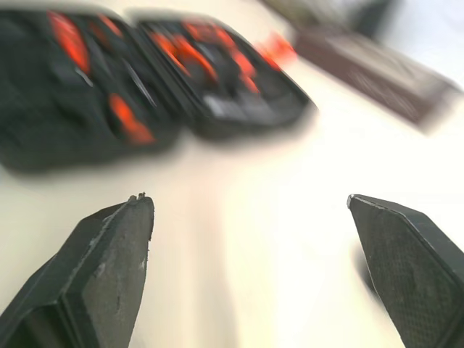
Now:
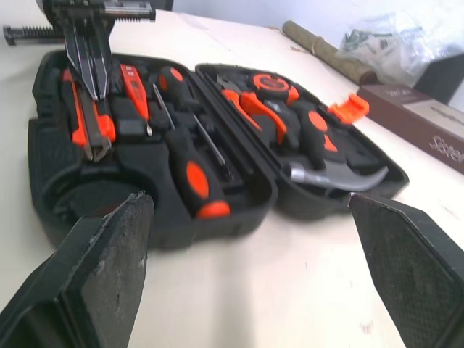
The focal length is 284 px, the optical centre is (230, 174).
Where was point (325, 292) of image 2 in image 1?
[232, 195]
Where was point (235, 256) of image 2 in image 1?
[161, 173]
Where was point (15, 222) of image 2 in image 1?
out of view
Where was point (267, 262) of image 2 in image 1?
[187, 177]
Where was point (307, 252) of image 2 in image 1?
[222, 170]
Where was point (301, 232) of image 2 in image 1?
[220, 156]
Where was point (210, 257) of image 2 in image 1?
[140, 174]
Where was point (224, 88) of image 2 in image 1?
[162, 41]
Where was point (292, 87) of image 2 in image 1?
[229, 38]
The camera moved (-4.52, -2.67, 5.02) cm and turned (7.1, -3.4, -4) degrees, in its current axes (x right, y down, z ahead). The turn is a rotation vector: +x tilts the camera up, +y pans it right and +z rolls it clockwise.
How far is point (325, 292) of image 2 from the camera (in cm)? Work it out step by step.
In image 1: (232, 195)
Lens distortion: small
With the camera's turn undone = (232, 195) rotated by (-7.1, 3.4, 4) degrees = (246, 232)
Disparity in x = 246 - 325 = -79 px
Pixels from centre = 246 - 230 = 16 px
Depth = (focal length * move right - pixels from centre * move ahead) / disparity = (284 * (-4.52) - 16 * 5.02) / (-79) = (-1283.68 - 80.32) / (-79) = -1364 / (-79) = 17.3 cm
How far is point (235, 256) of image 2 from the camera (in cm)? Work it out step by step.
In image 1: (161, 173)
Lens distortion: small
With the camera's turn undone = (161, 173) rotated by (-7.1, 3.4, 4) degrees = (177, 204)
Disparity in x = 177 - 235 = -58 px
Pixels from centre = 177 - 230 = -53 px
Depth = (focal length * move right - pixels from centre * move ahead) / disparity = (284 * (-4.52) - (-53) * 5.02) / (-58) = (-1283.68 - (-266.06)) / (-58) = -1017.62 / (-58) = 17.5 cm
